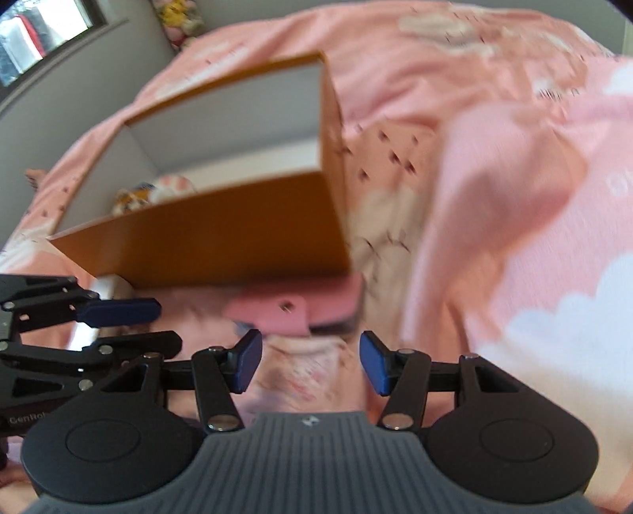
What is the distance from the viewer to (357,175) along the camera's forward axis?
11.76 inches

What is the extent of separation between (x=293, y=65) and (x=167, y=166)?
0.832 ft

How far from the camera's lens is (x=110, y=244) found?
215mm

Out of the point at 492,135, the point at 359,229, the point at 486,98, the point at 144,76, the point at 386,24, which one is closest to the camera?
the point at 492,135

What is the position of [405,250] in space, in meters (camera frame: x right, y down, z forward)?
(0.077, -0.013, 0.233)

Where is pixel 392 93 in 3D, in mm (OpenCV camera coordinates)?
(112, -238, 348)

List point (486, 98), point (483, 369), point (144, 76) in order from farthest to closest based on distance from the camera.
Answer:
point (144, 76) > point (486, 98) > point (483, 369)

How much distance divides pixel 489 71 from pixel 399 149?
0.31 metres

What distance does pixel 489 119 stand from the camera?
175mm

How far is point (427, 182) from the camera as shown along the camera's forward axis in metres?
0.21

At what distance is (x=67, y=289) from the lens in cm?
15.0

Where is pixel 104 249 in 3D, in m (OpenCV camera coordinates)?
(-0.189, -0.015, 0.224)

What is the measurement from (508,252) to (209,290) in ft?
0.82

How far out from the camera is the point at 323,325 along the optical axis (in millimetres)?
198

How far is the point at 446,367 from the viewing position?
3.40 inches

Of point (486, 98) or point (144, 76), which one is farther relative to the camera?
point (144, 76)

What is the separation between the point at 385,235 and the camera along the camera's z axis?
0.25 m

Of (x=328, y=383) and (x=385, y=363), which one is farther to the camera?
(x=328, y=383)

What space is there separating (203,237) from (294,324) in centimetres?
9.0

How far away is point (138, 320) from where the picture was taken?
16.8 cm

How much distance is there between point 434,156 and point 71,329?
1.412ft

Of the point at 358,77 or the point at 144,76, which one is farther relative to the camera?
the point at 144,76
